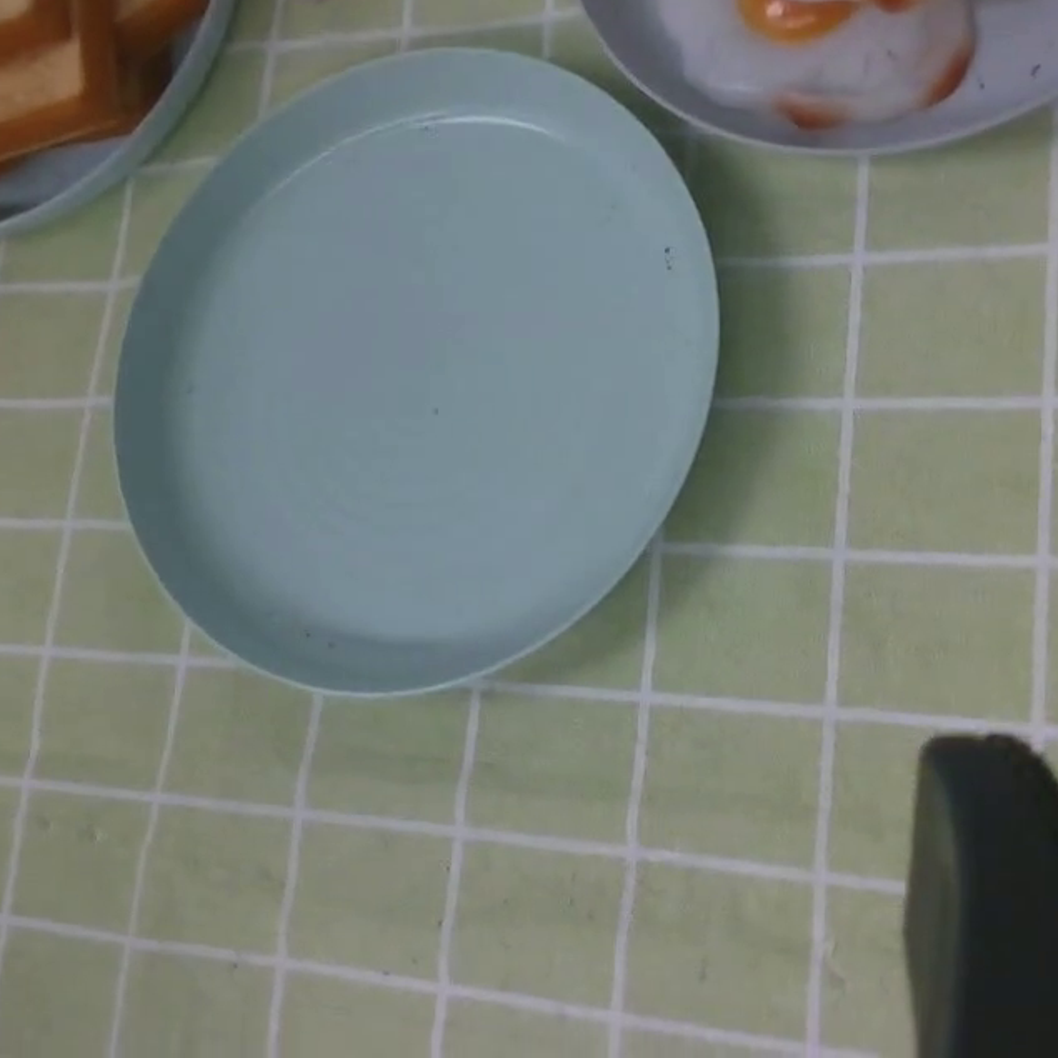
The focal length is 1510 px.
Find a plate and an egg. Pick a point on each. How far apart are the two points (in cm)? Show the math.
Plate: at (412, 397), depth ≈ 43.2 cm
Egg: at (833, 60), depth ≈ 39.9 cm
Offset in the image plane ≈ 14.3 cm
Depth offset = 43.2 − 39.9 = 3.3 cm
Total distance = √(offset in the image plane² + depth offset²) = √(14.3² + 3.3²) = 14.7 cm
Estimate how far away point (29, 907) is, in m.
0.444
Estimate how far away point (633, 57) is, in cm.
41.4
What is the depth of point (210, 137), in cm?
48.3
